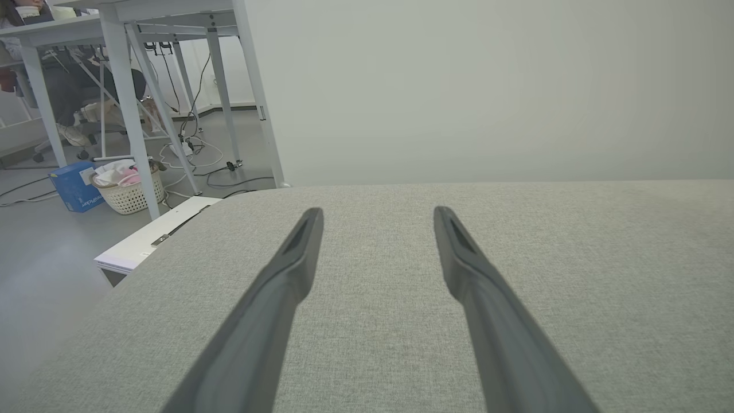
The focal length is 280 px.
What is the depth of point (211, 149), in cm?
190.8
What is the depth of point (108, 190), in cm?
113.7
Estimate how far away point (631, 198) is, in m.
0.395
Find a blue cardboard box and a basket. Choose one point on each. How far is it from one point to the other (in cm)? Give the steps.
Blue cardboard box: pixel (80, 195), depth ~ 123.1 cm
Basket: pixel (123, 197), depth ~ 114.7 cm
Difference in the image plane ~ 29.2 cm
Depth difference = 123.1 - 114.7 = 8.4 cm
Straight-line distance = sqrt(difference in the image plane**2 + depth difference**2) = sqrt(29.2**2 + 8.4**2) = 30.4 cm
